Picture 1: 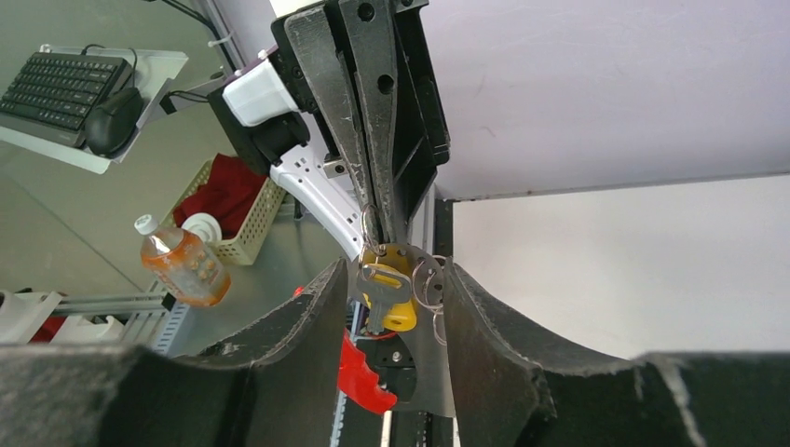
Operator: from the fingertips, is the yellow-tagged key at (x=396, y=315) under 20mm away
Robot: No.
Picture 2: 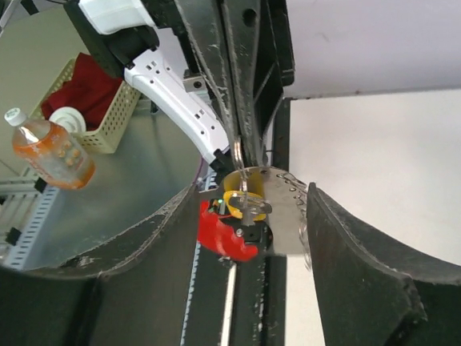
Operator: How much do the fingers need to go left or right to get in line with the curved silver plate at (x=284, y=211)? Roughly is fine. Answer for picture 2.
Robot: Right: 17mm.
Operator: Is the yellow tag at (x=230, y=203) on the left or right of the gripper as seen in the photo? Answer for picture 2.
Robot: Left.
